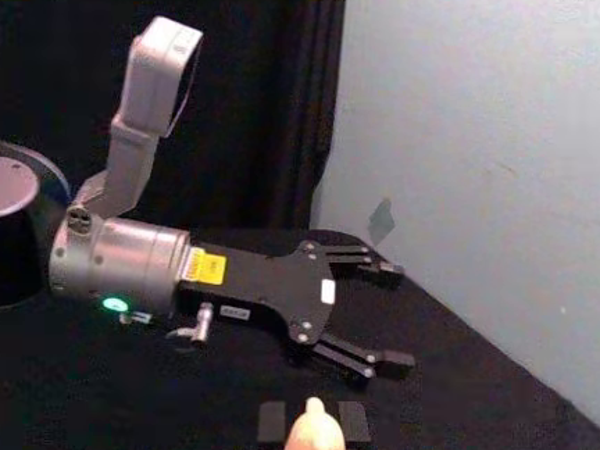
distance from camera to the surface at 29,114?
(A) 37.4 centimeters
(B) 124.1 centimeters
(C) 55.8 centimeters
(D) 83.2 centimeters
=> D
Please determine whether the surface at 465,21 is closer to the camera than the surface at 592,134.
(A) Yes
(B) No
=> B
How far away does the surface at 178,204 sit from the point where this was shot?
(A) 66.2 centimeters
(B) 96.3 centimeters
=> B
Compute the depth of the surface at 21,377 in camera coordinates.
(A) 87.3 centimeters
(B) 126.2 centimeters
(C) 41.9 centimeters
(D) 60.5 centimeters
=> C
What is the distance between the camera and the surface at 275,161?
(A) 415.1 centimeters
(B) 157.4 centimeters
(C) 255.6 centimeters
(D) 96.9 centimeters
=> D
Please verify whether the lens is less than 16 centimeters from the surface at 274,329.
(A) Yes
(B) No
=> B
